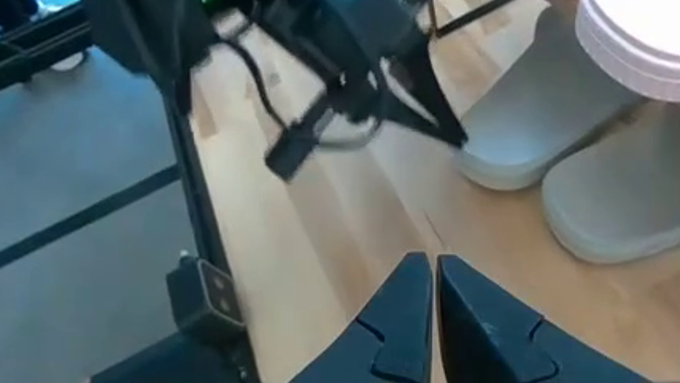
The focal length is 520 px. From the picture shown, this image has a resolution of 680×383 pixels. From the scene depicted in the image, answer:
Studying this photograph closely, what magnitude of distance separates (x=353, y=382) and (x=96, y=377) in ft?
4.970

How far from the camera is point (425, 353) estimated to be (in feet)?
0.212

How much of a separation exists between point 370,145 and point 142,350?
3.894 feet

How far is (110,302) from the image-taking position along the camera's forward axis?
150.8cm

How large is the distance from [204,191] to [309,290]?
14.6 centimetres

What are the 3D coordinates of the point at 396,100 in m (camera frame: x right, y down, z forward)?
(0.035, -0.055, 0.314)

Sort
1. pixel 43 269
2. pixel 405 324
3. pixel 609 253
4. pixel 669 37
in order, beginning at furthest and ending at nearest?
pixel 43 269 > pixel 609 253 > pixel 669 37 > pixel 405 324

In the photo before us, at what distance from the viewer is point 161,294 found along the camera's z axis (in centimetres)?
147.1

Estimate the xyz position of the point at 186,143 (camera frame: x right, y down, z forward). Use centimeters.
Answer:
(-14.2, -4.5, 50.3)

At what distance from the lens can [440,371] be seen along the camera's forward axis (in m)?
0.313

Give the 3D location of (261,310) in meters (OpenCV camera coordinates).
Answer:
(-0.054, 0.084, 0.373)

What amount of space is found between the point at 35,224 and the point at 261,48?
1548 mm

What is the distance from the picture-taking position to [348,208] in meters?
0.399

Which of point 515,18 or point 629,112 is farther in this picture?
point 515,18

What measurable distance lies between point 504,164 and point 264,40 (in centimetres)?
31.2

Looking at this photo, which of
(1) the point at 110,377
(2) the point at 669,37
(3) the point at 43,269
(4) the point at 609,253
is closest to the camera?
(2) the point at 669,37

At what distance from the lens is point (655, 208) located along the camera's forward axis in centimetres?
30.2

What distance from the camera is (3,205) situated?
1880 millimetres

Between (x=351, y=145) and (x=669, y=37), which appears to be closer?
(x=669, y=37)

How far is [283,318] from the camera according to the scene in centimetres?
36.4

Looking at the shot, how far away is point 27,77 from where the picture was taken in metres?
0.656
